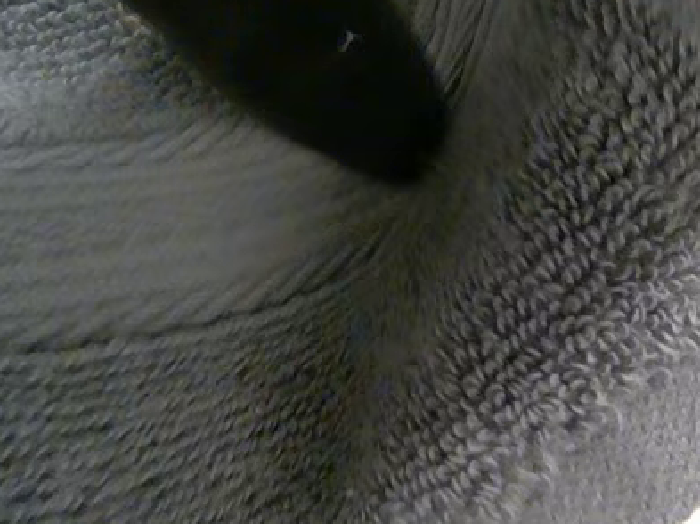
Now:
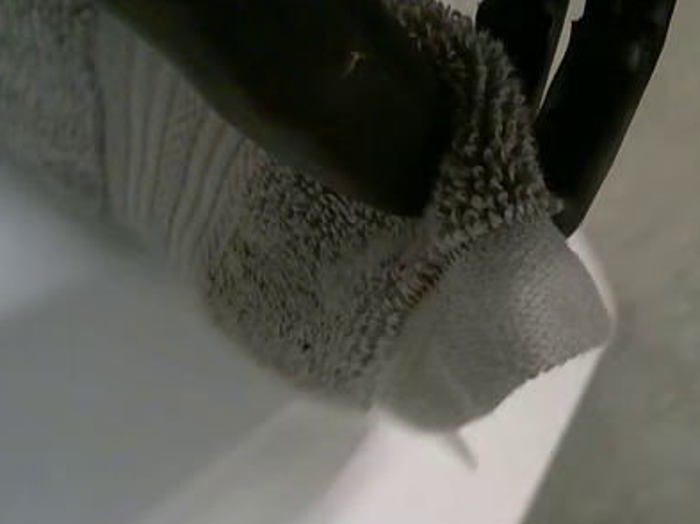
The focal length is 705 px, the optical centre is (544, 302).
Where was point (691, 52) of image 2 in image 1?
out of view
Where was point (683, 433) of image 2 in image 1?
out of view
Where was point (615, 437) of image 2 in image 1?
out of view
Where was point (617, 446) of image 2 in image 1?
out of view
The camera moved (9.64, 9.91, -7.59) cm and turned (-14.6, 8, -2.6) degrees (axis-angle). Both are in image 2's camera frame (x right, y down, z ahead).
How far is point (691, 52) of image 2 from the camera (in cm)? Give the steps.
Same point in image 1: out of view, so can't triangulate
Estimated depth ≈ 56.9 cm
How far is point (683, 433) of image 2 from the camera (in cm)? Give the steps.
Same point in image 1: out of view, so can't triangulate
Estimated depth ≈ 69.8 cm
